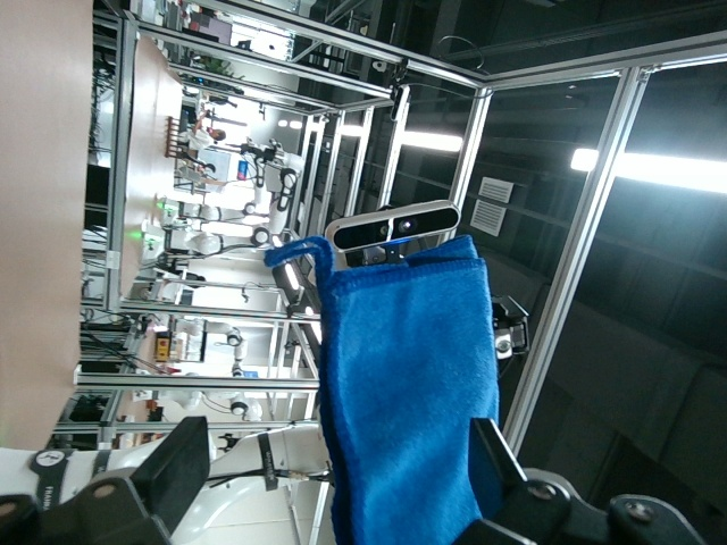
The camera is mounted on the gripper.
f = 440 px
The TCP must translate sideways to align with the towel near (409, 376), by 1.2 inches to the right.
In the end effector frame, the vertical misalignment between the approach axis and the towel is 0.6 inches up.
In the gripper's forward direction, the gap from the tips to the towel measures 1.3 inches.
